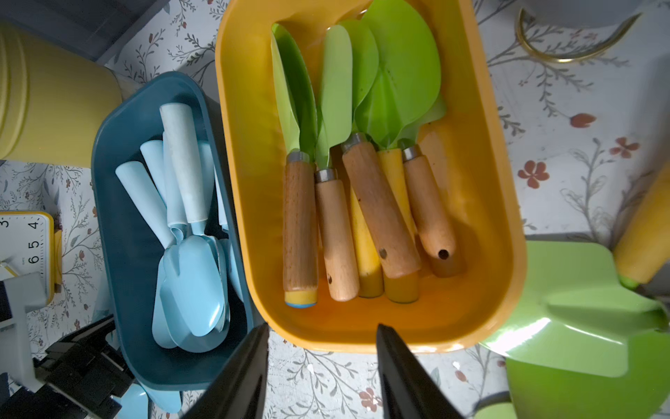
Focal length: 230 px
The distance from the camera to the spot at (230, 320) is 24.2 cm.
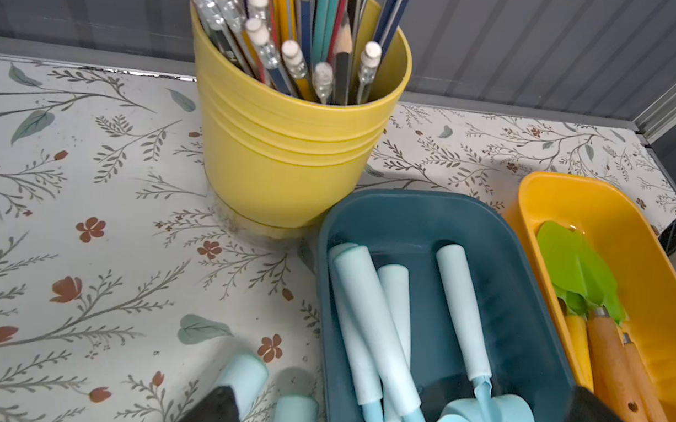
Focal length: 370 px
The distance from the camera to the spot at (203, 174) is 32.1 cm.
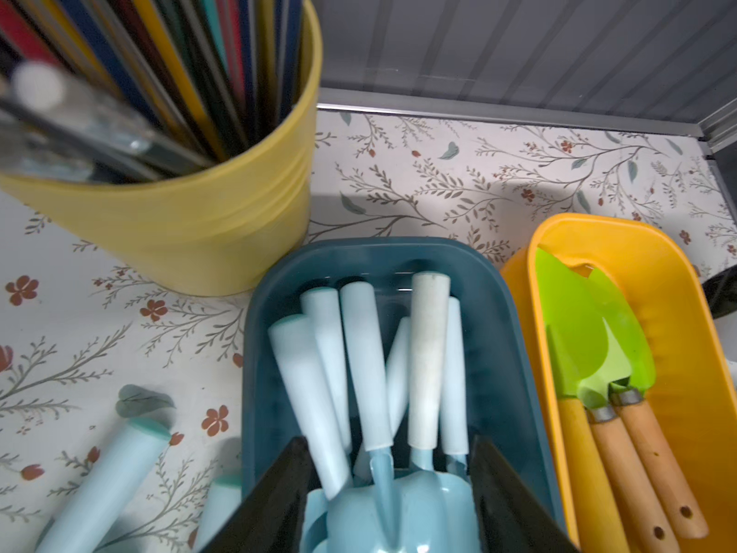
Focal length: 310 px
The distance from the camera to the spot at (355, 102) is 31.0 cm.
